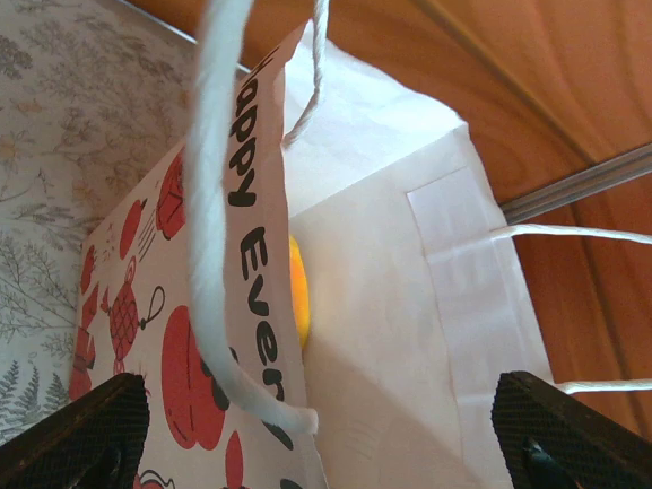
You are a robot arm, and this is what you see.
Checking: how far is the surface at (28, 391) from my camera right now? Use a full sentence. Along the camera's viewing axis, the surface at (28, 391) is 28.0 centimetres out.
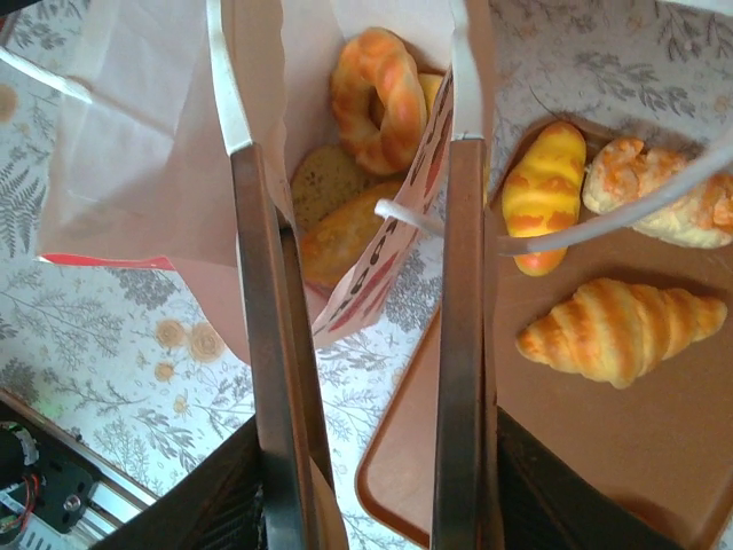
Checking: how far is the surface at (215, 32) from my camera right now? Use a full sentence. Along the camera's viewing axis, the surface at (215, 32) is 9.3 centimetres out.
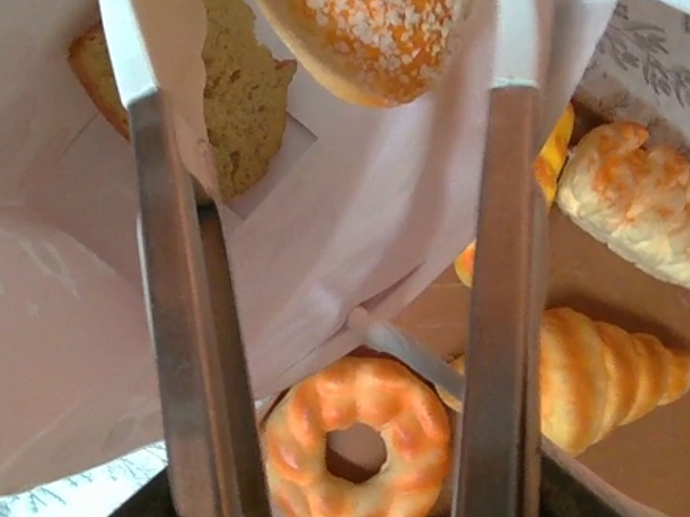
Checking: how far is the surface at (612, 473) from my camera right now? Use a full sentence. Along the camera's viewing axis, the surface at (612, 473) is 37.0 centimetres out.
